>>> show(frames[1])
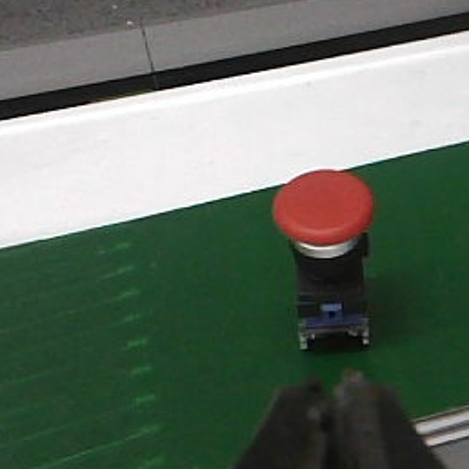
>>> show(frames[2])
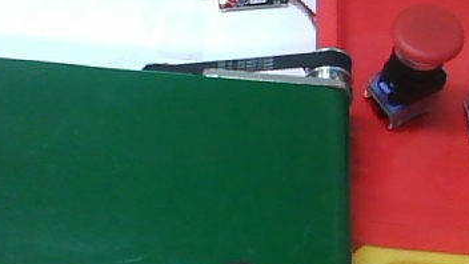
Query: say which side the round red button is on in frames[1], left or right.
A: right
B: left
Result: A: right
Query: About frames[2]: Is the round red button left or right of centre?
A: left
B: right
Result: B: right
